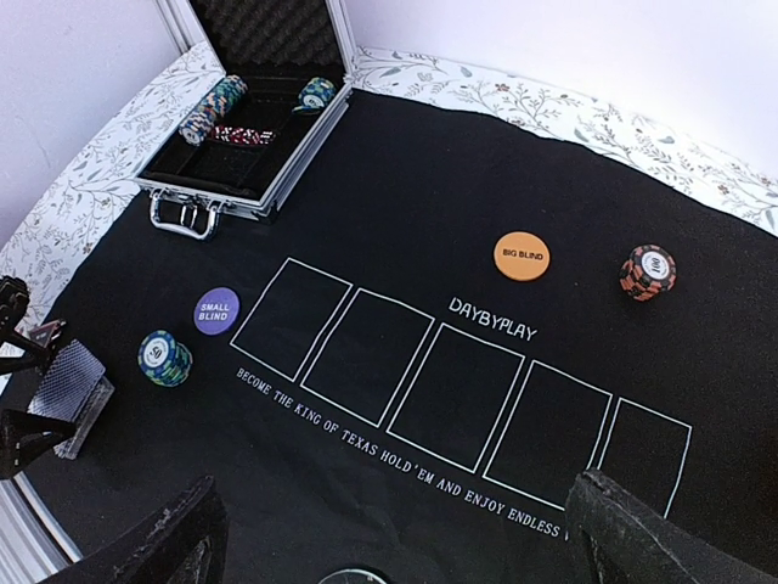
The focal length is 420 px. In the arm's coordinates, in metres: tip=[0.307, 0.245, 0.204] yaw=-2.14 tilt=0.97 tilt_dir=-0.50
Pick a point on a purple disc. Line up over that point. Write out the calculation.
Purple disc: pixel (216, 309)
Spot straight below the gripper: (427, 504)
Gap right in the picture ~ -0.179 m
Gap up in the picture ~ 0.162 m
Picture right, in the arm's axes = (cos(yaw), sin(yaw)) = (cos(-2.14), sin(-2.14)) = (-0.539, -0.842)
Picture up, in the arm's axes = (-sin(yaw), cos(yaw)) = (0.842, -0.539)
Move = gap right * picture right + gap up * picture up = -0.179 * (-0.539, -0.842) + 0.162 * (0.842, -0.539) = (0.233, 0.063) m
Target = tip + move = (0.307, 0.245) + (0.233, 0.063) = (0.540, 0.308) m
Length of the move = sqrt(0.233**2 + 0.063**2) = 0.241 m
Lined up before moving (within 0.02 m)? 0.241 >= 0.02, so no
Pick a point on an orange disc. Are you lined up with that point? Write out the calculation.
Orange disc: pixel (523, 256)
Spot straight below the gripper: (427, 504)
Gap right in the picture ~ 0.093 m
Gap up in the picture ~ 0.192 m
Picture right, in the arm's axes = (cos(yaw), sin(yaw)) = (cos(-2.14), sin(-2.14)) = (-0.539, -0.842)
Picture up, in the arm's axes = (-sin(yaw), cos(yaw)) = (0.842, -0.539)
Move = gap right * picture right + gap up * picture up = 0.093 * (-0.539, -0.842) + 0.192 * (0.842, -0.539) = (0.112, -0.182) m
Target = tip + move = (0.307, 0.245) + (0.112, -0.182) = (0.419, 0.063) m
Length of the move = sqrt(0.112**2 + (-0.182)**2) = 0.214 m
Lined up (within 0.02 m)? 0.214 >= 0.02, so no
